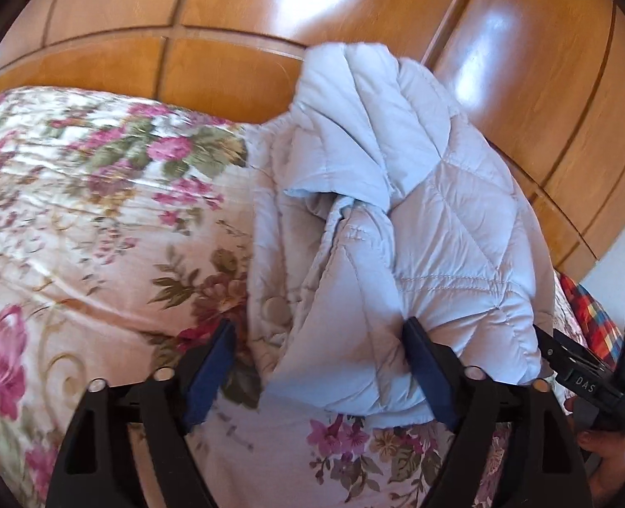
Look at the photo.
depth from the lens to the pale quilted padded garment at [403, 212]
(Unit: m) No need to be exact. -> About 0.13 meters.
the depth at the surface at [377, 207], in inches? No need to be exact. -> About 5 inches.
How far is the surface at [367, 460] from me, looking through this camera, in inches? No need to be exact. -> About 4 inches.
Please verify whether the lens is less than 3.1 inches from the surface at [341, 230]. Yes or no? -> No.
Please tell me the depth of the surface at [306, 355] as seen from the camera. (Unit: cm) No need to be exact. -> About 9 centimeters.
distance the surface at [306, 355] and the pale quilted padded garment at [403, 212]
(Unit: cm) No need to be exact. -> About 9 centimeters.
